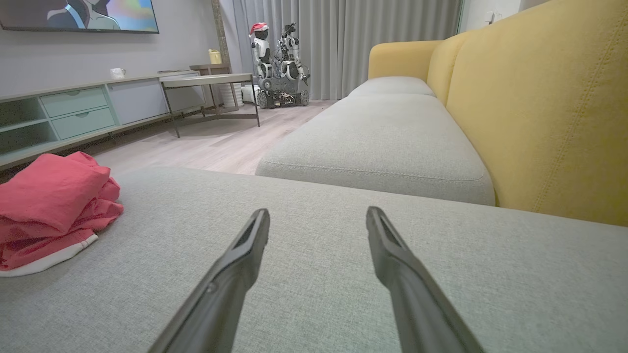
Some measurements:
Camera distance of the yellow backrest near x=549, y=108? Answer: The distance between the lens and the yellow backrest near x=549, y=108 is 377mm.
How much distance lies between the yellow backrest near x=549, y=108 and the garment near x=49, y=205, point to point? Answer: The straight-line distance between the yellow backrest near x=549, y=108 and the garment near x=49, y=205 is 684mm.
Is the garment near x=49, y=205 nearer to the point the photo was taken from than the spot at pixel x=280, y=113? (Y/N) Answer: Y
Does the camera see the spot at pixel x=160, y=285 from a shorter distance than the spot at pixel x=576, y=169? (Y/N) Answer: Y
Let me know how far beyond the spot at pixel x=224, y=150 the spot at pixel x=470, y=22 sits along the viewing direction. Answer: The distance from the camera to the spot at pixel x=470, y=22 minus the distance to the spot at pixel x=224, y=150 comes out to 503mm.
